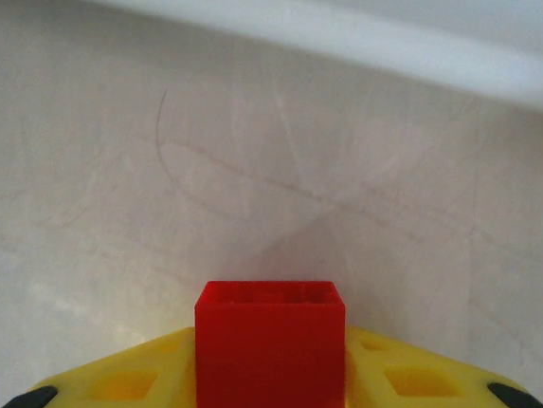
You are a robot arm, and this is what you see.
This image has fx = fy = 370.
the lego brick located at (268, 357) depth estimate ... 77 millimetres
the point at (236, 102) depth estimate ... 88 millimetres
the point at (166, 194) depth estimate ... 92 millimetres
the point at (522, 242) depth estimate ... 89 millimetres
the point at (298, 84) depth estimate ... 87 millimetres
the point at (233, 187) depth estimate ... 91 millimetres
